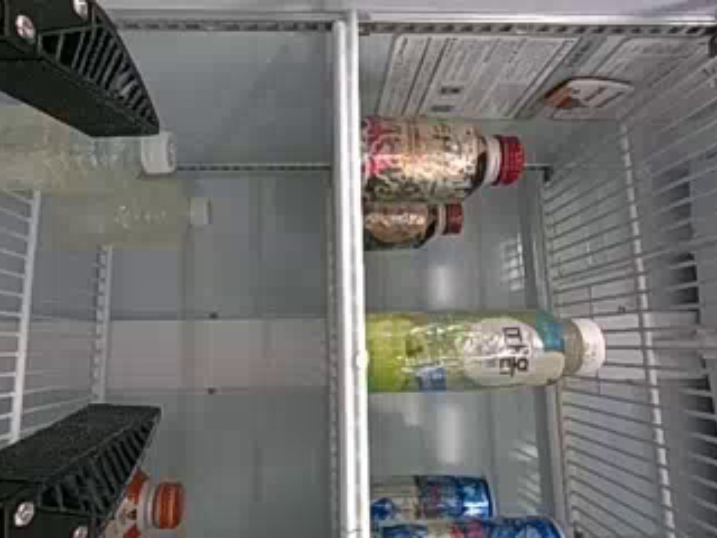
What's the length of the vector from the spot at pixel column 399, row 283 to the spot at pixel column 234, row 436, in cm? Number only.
28.0
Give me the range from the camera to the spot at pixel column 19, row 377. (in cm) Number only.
40.6
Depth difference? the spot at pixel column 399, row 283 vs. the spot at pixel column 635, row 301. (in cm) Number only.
13.9
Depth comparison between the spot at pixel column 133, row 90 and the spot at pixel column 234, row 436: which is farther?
spot at pixel column 234, row 436
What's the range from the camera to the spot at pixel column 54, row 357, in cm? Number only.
49.2
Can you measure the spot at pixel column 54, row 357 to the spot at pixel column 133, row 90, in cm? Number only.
43.5
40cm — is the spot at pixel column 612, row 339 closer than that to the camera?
Nope.
